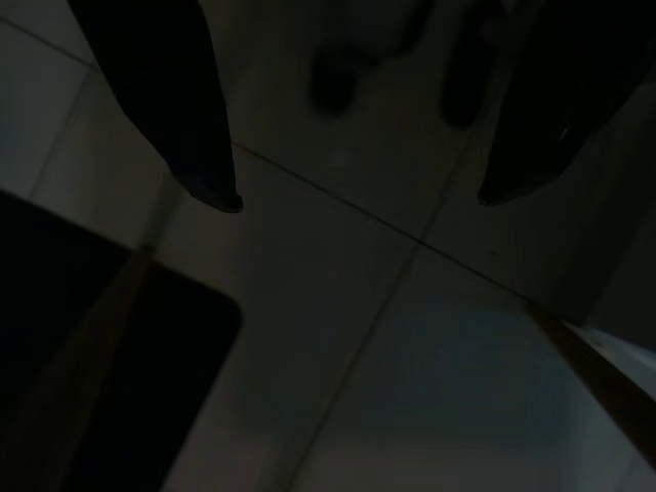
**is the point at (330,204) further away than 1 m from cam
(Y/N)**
N

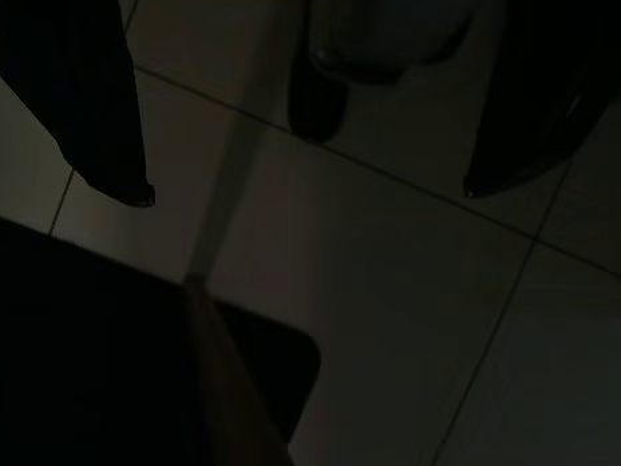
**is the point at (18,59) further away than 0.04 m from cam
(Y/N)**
Y

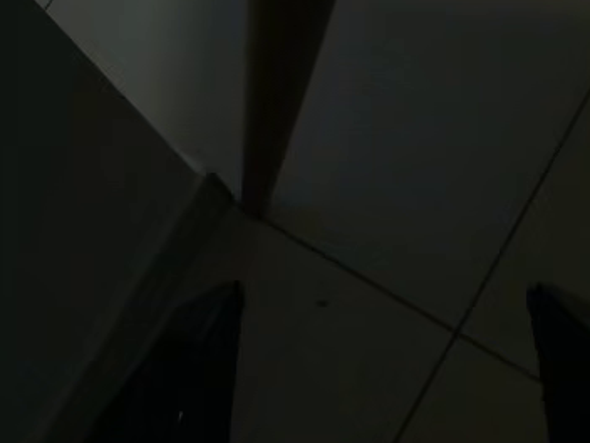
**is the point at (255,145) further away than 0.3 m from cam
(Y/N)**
Y

